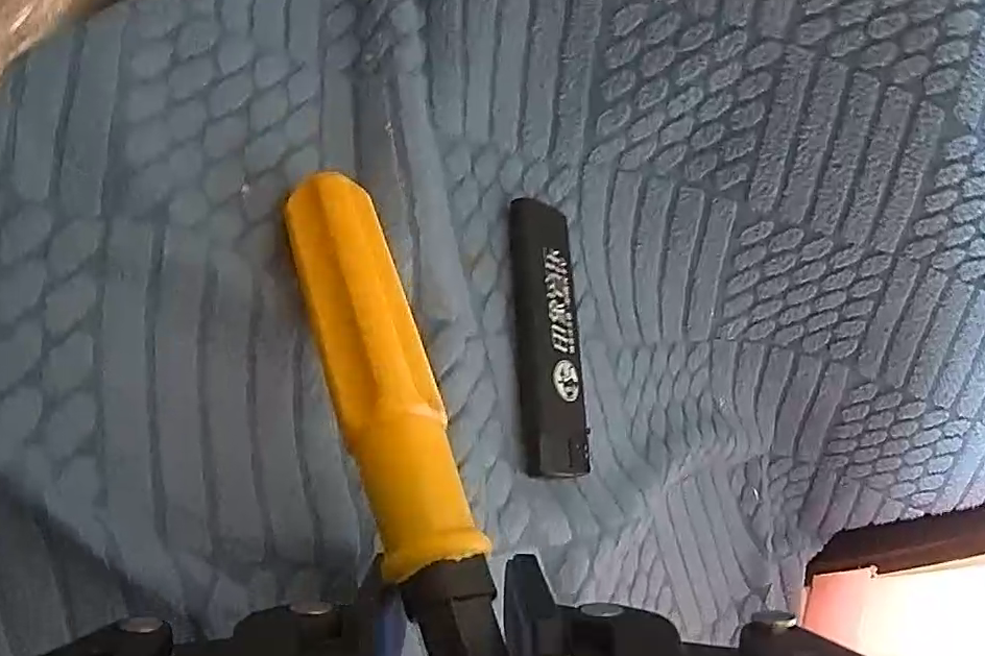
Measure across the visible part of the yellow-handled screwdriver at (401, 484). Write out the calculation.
Actual size ≈ 1.6 cm
Opposite edges: (366, 495), (456, 468)
Size in pixels = √((456 − 366)² + (495 − 468)²) = 94 px
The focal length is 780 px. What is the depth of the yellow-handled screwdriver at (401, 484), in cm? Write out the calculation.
Depth = focal length × actual size / size in pixels = 780 × 1.6 / 94 = 13.3 cm
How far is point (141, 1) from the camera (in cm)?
14.5
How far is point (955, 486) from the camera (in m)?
0.29
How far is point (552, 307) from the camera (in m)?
0.22
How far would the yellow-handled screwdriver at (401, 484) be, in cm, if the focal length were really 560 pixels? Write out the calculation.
Depth = focal length × actual size / size in pixels = 560 × 1.6 / 94 = 9.5 cm
